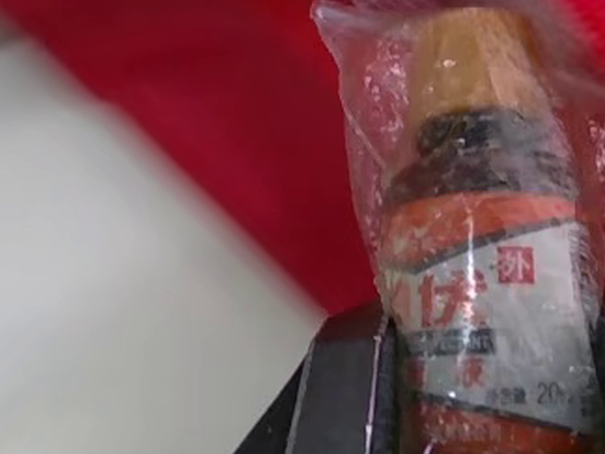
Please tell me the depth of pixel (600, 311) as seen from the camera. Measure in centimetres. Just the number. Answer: 7.8
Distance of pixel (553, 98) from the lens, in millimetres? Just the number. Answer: 93
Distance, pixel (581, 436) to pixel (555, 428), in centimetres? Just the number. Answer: 0.3
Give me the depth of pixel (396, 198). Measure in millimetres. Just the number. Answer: 88
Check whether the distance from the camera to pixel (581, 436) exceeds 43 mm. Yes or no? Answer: yes
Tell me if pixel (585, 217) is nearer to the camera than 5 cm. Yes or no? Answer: no
